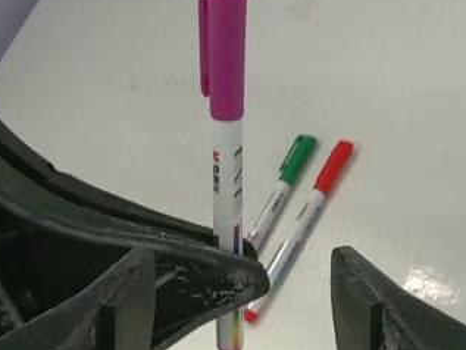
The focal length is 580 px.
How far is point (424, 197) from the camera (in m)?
0.37
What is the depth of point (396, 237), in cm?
36.5
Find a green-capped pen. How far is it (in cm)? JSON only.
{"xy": [297, 158], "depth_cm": 41.6}
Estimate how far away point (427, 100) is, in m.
0.40
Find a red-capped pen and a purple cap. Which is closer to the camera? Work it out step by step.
Red-capped pen: pixel (343, 150), depth: about 40.3 cm
Purple cap: pixel (222, 6), depth: about 16.3 cm
Depths: 16.3 < 40.3
Answer: purple cap
